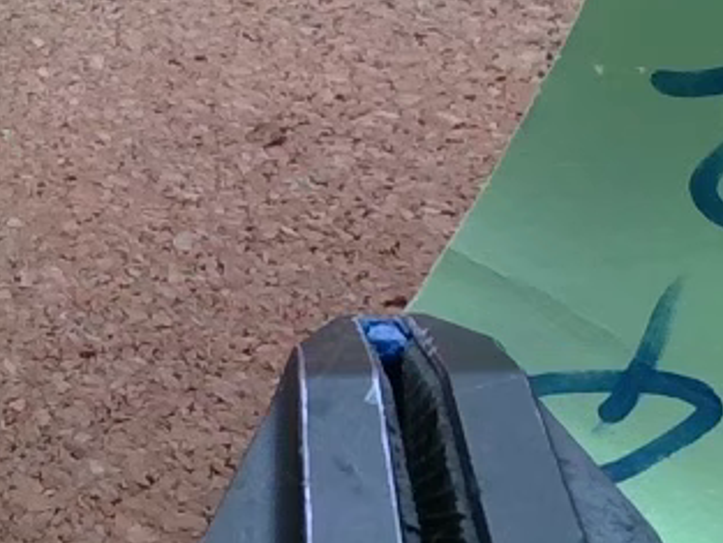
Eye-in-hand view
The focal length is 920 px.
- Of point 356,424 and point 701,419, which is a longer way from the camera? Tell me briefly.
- point 701,419
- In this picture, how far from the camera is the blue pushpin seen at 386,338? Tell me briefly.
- Looks like 9.5 centimeters.
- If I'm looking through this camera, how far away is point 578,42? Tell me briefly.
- It's about 10.9 centimeters away.
